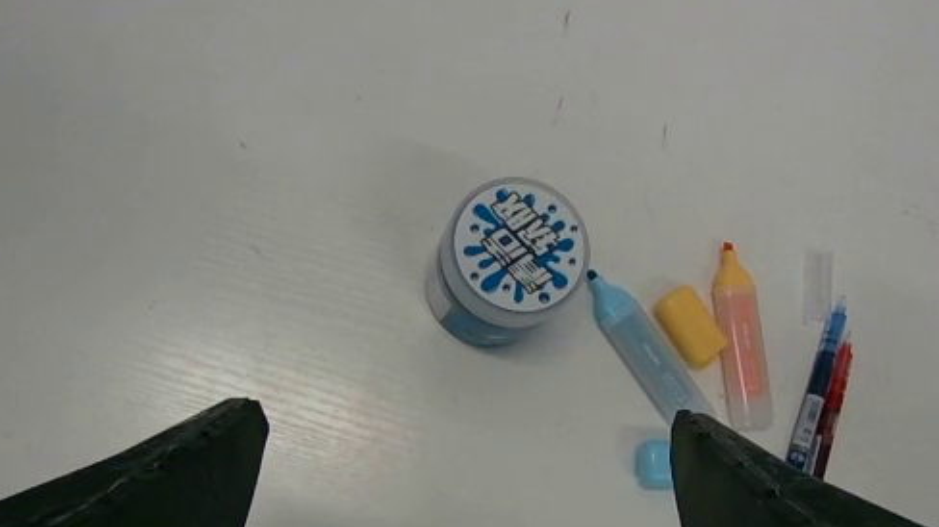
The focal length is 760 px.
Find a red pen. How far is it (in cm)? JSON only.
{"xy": [828, 422], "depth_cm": 41.6}
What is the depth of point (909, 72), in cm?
48.3
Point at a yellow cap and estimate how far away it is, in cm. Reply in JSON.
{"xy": [687, 322], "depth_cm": 39.6}
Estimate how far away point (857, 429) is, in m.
0.424
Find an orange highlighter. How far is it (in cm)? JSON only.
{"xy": [747, 379], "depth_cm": 40.1}
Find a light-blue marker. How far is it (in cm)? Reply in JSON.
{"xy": [632, 331], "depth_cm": 39.2}
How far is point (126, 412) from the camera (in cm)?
34.3
